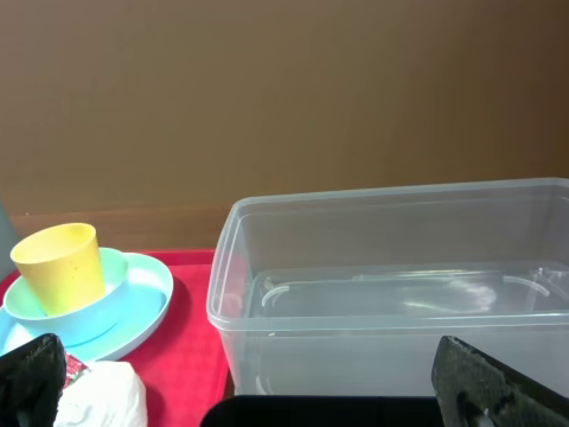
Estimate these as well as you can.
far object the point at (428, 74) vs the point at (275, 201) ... point at (428, 74)
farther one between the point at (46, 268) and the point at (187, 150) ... point at (187, 150)
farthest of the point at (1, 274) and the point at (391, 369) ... point at (1, 274)
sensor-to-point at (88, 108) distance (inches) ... 23
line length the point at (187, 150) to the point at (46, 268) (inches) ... 13
